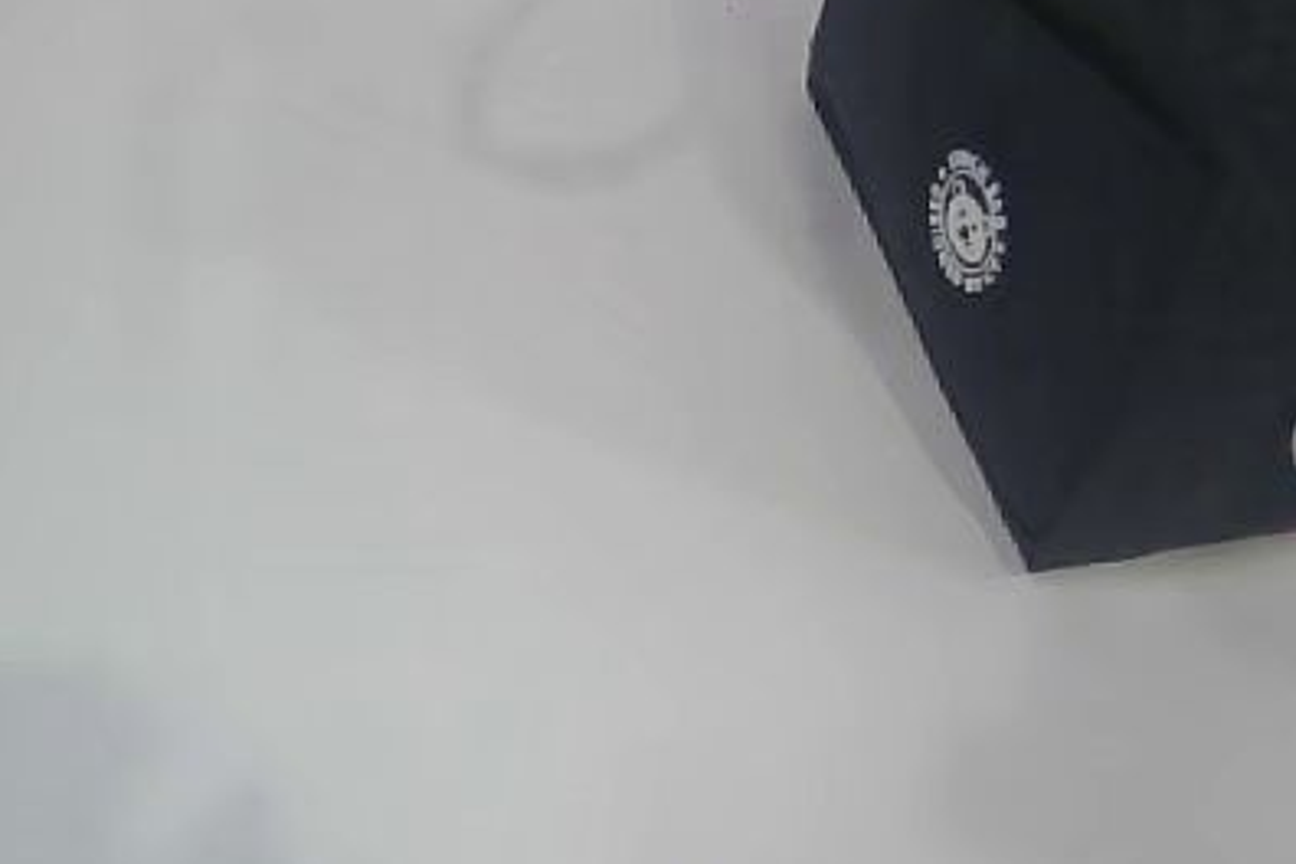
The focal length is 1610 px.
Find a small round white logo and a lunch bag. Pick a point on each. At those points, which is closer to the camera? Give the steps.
Small round white logo: pixel (983, 220), depth ≈ 36.3 cm
Lunch bag: pixel (1183, 188), depth ≈ 30.1 cm
Comparison: 30.1 < 36.3
Answer: lunch bag
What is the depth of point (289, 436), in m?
0.444
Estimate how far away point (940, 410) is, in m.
0.419
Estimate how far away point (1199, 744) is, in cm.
35.8
